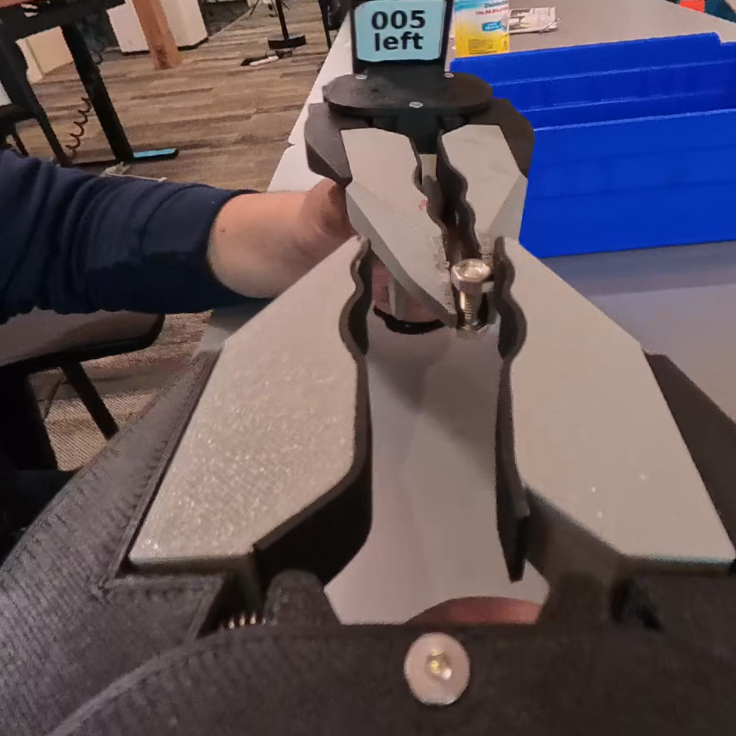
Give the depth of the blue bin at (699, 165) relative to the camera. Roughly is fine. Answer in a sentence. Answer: Measured from the camera, the blue bin at (699, 165) is 31 centimetres away.
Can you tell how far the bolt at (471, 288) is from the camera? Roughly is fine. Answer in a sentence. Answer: Relative to the camera, the bolt at (471, 288) sits at a depth of 14 centimetres.
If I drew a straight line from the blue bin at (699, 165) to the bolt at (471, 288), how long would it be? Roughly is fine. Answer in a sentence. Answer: Between the blue bin at (699, 165) and the bolt at (471, 288), the distance is 28 centimetres.
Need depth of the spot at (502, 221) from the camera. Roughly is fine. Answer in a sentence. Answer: Measured from the camera, the spot at (502, 221) is 16 centimetres away.
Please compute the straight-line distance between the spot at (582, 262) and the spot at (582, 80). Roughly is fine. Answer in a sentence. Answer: From the spot at (582, 262) to the spot at (582, 80) it is 22 centimetres.
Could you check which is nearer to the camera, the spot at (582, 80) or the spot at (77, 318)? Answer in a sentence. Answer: In the comparison between the spot at (582, 80) and the spot at (77, 318), the closer to the camera is the spot at (582, 80).
